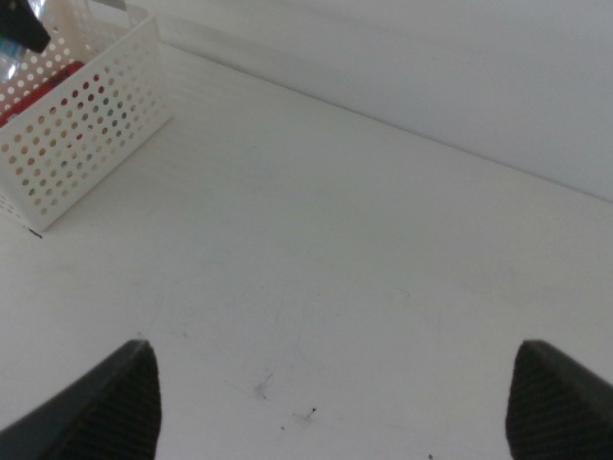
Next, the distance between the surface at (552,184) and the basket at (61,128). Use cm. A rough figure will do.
54
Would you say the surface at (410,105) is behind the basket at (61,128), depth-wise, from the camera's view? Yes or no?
yes
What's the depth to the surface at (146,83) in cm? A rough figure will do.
68
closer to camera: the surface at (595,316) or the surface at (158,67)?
surface at (595,316)
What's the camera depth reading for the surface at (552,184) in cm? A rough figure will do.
66
